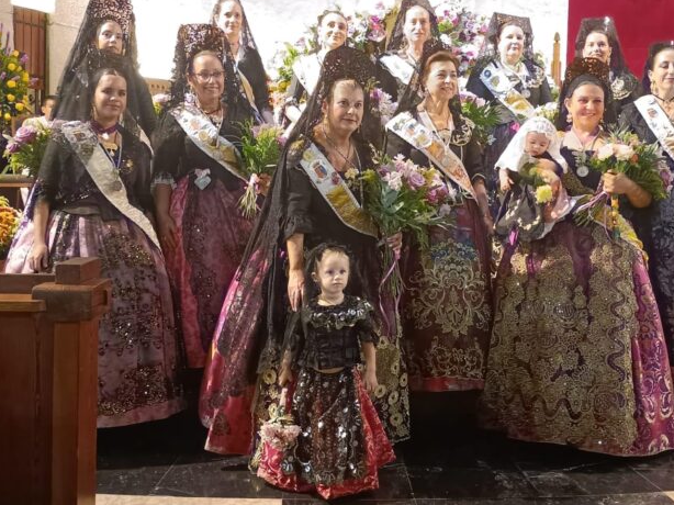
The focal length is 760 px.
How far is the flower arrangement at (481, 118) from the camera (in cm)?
412.1
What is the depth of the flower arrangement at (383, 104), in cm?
410.9
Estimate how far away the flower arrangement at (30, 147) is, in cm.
361.1
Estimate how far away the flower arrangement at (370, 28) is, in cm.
516.0
